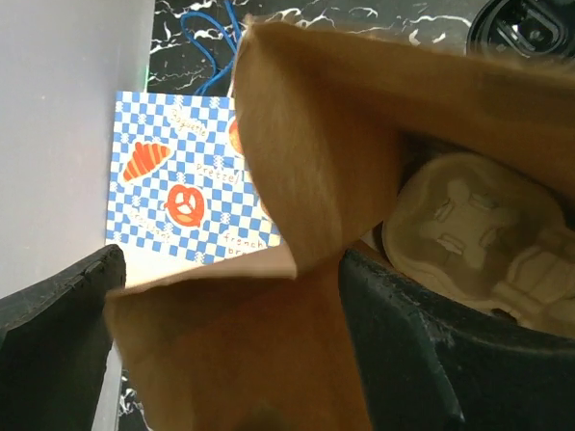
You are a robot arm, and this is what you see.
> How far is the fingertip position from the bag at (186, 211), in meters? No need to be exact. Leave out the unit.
0.31
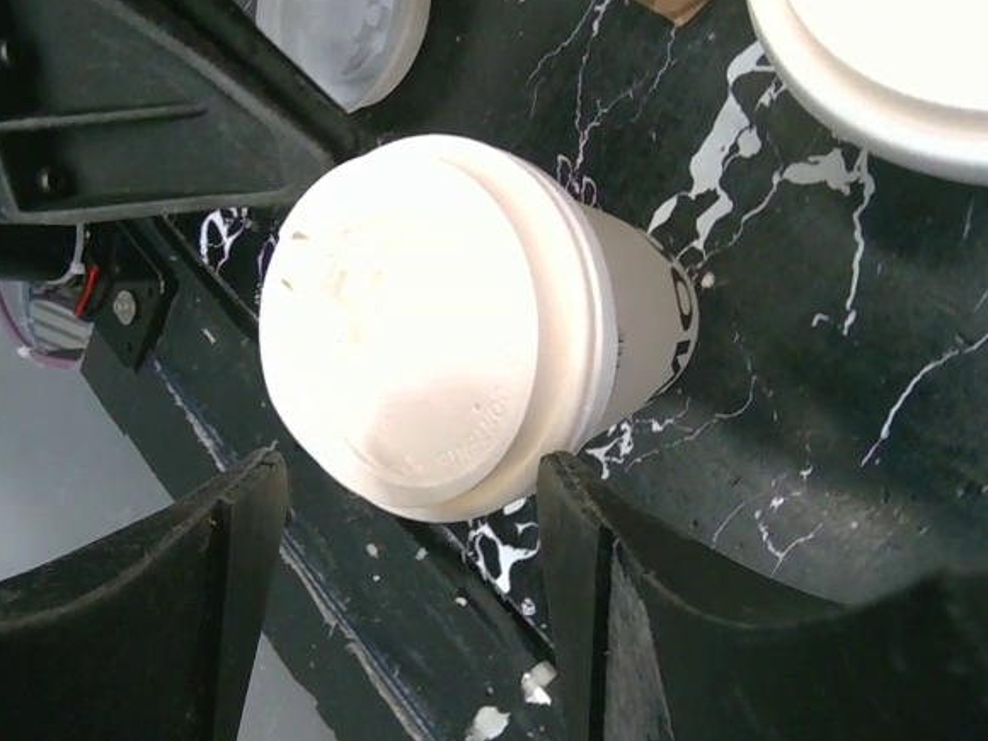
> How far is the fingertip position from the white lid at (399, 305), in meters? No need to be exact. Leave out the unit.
0.04
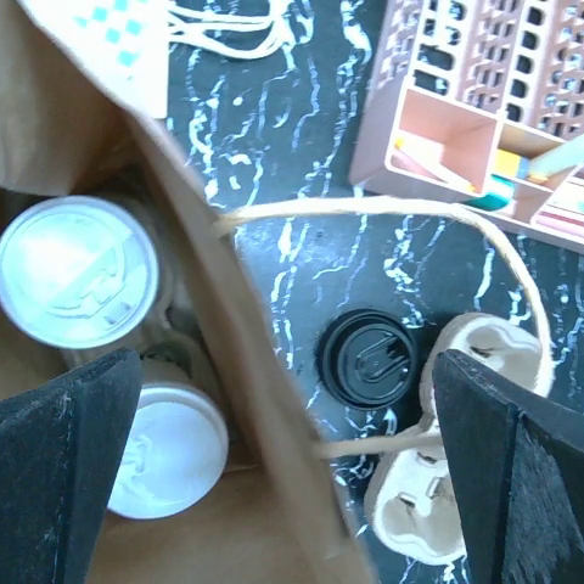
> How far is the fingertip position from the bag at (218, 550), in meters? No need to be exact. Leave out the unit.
0.21
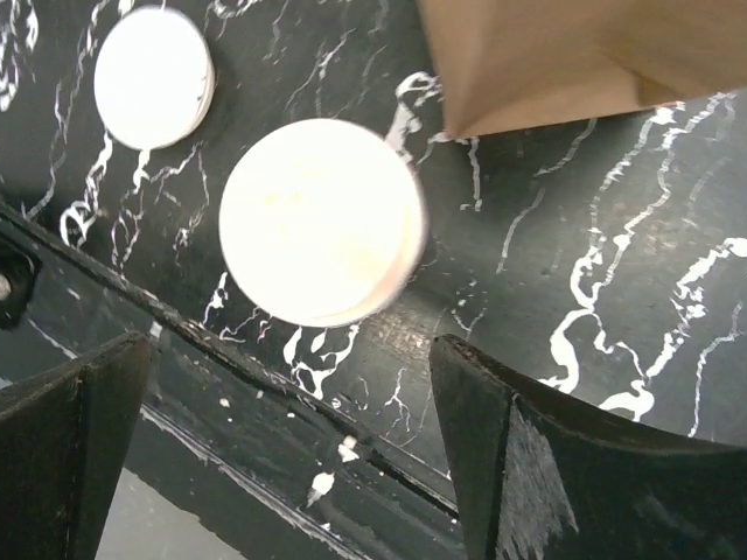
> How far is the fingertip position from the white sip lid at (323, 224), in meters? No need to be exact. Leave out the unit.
0.07
